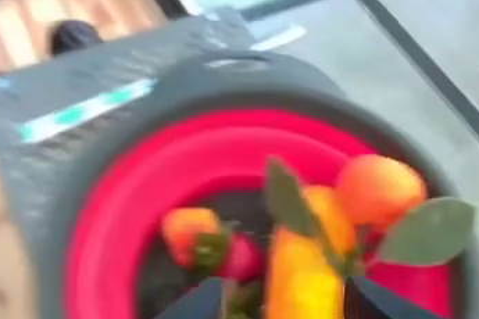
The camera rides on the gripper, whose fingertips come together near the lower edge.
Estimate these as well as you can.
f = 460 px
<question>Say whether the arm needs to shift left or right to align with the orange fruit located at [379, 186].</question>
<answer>Right for the orange fruit located at [379, 186].</answer>
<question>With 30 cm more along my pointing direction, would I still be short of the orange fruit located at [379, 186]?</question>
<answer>Nope.</answer>
